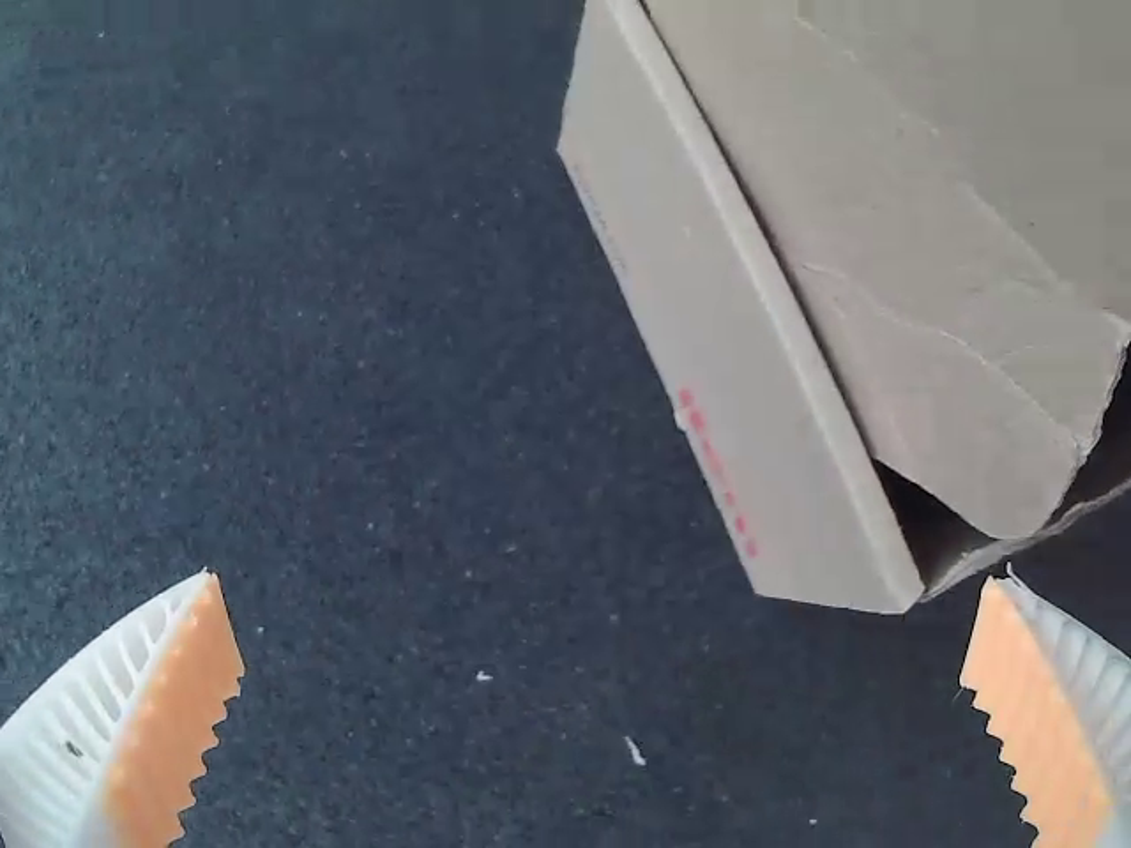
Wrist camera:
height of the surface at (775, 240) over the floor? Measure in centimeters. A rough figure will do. 9 cm
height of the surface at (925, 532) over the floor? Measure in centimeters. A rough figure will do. 9 cm
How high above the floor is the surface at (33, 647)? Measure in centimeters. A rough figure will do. 0 cm
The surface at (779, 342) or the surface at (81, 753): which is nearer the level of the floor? the surface at (779, 342)
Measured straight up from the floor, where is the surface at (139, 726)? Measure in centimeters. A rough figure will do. 14 cm
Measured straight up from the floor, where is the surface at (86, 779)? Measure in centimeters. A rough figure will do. 14 cm
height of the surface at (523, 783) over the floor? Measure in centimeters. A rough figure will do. 0 cm
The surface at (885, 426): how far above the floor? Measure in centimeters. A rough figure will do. 9 cm
